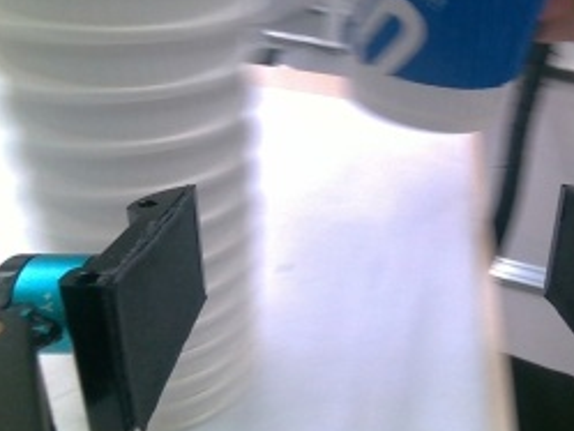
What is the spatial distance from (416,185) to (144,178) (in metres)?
0.278

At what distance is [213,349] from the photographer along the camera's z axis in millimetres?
199

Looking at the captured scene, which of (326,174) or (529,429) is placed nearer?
(529,429)

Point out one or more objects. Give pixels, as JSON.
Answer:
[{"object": "held cup", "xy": [443, 28]}]

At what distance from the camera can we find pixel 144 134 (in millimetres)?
138

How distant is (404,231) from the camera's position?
0.334 m

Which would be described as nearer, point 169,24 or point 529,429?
point 169,24

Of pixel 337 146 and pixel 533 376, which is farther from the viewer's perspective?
pixel 337 146

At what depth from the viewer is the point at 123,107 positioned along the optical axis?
0.132 meters

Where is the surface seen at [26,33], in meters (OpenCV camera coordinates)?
(-0.061, -0.043, 0.123)

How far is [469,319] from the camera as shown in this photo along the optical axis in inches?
10.56

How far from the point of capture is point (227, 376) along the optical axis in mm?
212

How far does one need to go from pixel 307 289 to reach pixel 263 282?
26 millimetres

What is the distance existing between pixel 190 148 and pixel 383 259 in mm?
192

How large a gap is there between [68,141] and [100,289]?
0.257ft

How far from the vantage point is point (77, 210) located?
0.151 meters

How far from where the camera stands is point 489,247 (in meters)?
0.322

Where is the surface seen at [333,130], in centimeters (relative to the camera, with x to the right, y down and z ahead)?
(4.3, -7.8, 45.8)
